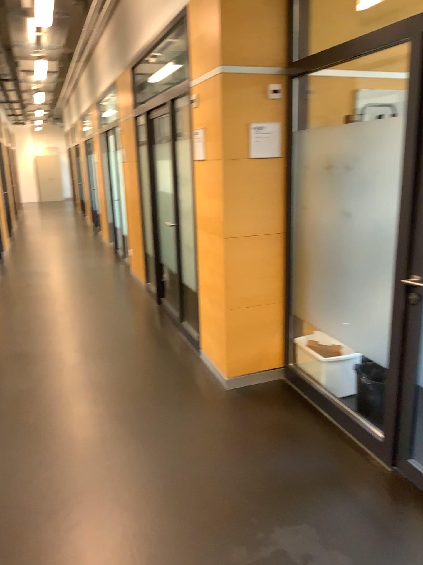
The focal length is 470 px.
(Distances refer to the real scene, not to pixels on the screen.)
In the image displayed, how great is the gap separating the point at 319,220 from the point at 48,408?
6.98ft

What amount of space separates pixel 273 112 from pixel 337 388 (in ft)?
5.75

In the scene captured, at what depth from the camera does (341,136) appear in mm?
2545

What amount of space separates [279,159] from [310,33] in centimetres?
92

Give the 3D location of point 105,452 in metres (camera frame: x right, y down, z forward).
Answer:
(-0.59, 0.98, 2.63)

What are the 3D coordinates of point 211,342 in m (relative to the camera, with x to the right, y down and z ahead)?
(0.01, 0.47, 3.33)

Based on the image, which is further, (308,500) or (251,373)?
(251,373)

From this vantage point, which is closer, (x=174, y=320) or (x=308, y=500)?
(x=308, y=500)

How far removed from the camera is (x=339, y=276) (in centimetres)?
275

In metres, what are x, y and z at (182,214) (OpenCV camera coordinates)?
(-0.22, -0.48, 3.65)

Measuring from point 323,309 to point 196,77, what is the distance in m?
1.73

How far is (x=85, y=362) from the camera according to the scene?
382 centimetres

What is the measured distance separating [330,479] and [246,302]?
128 cm

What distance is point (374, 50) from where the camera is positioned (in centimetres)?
229

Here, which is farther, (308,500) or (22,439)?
(22,439)

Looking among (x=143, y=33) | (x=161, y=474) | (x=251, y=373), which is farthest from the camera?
(x=143, y=33)

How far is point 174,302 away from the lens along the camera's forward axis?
164 inches

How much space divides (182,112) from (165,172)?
0.66 metres

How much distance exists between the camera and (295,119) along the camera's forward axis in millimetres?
3055

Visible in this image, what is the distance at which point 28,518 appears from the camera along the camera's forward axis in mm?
2158

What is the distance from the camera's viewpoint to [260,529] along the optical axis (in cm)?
206

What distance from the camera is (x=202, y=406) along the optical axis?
3.10 metres

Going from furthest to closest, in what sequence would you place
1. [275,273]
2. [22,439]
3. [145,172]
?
[145,172], [275,273], [22,439]
